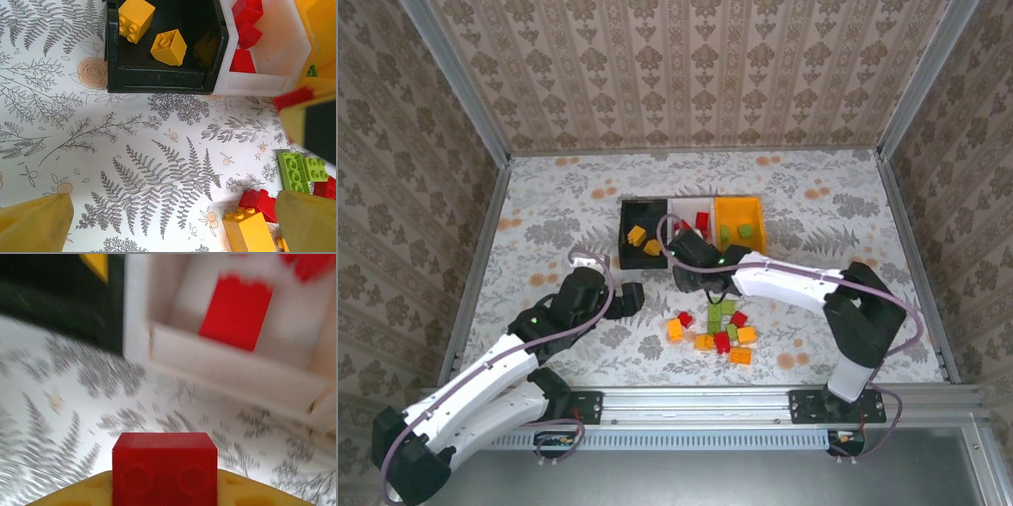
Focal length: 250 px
the small red plastic building brick @ (164, 480) distance to camera (m): 0.073
est. distance the white rectangular plastic bin @ (229, 370) to the small red plastic building brick @ (164, 480) (m): 0.078
nearer the camera, the spot at (35, 401) or the spot at (163, 336): spot at (163, 336)
the white rectangular plastic bin @ (229, 370) observed depth (m): 0.134
